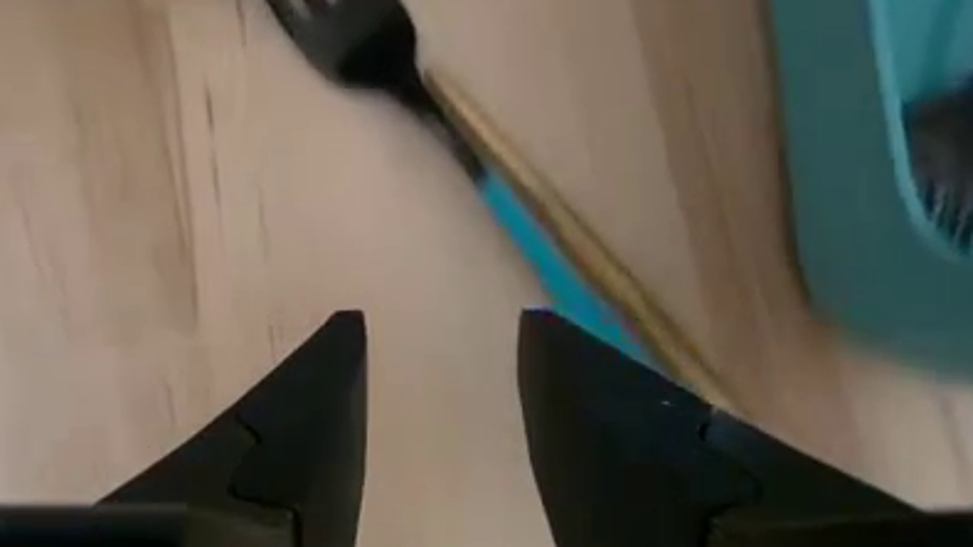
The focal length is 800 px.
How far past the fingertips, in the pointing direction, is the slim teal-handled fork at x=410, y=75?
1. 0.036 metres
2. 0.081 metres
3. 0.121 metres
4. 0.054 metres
2.

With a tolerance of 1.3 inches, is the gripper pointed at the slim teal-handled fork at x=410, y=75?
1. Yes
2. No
1.

